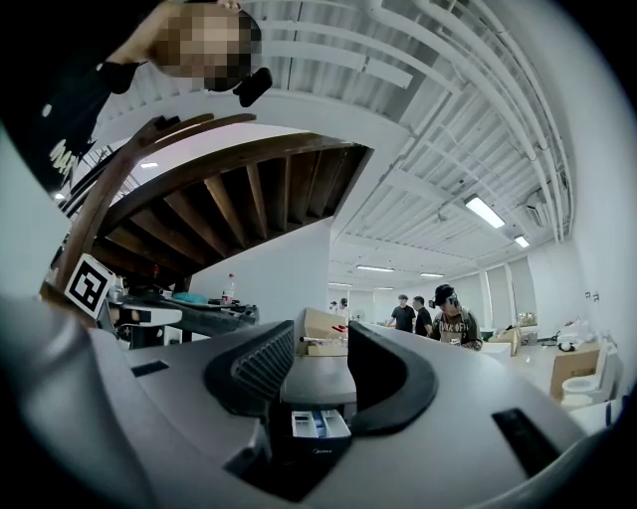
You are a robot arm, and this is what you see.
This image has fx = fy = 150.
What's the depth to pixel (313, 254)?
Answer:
2.05 m
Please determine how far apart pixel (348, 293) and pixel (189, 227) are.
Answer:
5.44 m
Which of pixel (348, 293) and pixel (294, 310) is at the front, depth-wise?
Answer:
pixel (294, 310)
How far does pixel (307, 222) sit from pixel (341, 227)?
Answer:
0.57 m
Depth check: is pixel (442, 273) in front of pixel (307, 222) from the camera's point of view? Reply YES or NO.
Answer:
NO
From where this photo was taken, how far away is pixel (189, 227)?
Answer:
0.95 m
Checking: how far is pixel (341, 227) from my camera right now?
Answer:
2.29 m
